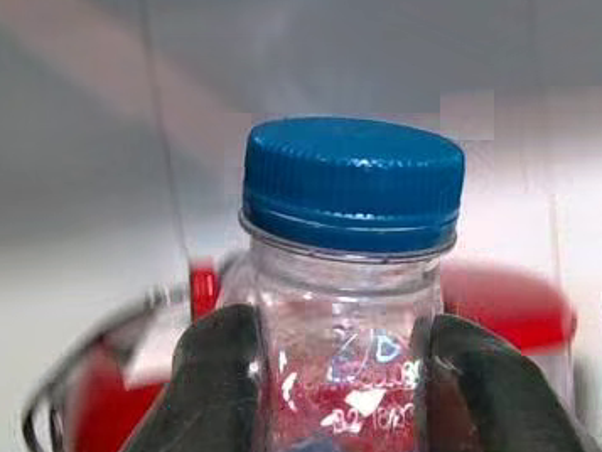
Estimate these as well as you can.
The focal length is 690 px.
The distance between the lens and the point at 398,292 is 93mm.
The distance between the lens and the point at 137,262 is 495mm.
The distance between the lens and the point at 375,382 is 93mm.
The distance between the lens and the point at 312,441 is 93mm.
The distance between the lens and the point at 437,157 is 88mm.
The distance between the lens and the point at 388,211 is 85mm.
